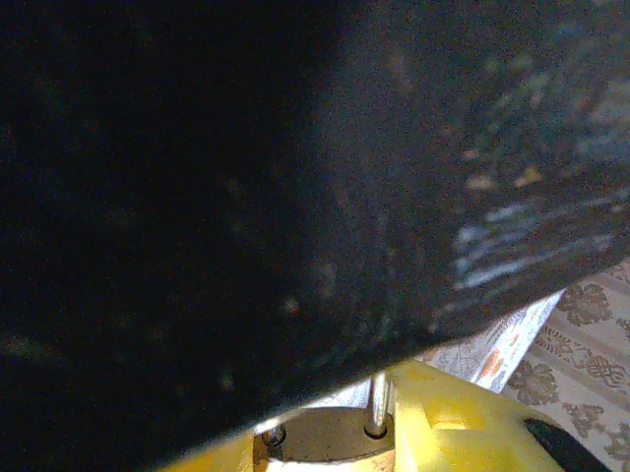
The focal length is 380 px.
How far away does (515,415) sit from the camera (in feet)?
0.208

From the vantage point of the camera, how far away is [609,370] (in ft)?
1.715

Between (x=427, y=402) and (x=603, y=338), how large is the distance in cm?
61.5

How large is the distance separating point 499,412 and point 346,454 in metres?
0.031

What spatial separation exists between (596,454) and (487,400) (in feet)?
1.991

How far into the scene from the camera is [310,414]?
0.083 m

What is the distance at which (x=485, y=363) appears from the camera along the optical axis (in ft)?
1.406

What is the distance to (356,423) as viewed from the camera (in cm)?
8.1

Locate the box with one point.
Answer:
[247, 197]

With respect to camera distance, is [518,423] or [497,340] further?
[497,340]

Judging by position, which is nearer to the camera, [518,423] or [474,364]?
[518,423]

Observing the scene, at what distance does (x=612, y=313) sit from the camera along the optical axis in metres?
0.542

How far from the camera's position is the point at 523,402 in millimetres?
566

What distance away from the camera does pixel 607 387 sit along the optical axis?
0.518m

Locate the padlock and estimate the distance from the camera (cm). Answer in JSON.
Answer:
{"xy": [330, 440], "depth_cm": 7.9}

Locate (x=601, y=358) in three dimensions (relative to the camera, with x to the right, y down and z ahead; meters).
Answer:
(0.397, 0.171, 0.532)

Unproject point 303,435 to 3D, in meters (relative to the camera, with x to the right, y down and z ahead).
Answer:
(-0.003, 0.042, 0.080)

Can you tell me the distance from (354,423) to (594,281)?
0.634 m

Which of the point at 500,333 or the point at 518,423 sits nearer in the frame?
the point at 518,423
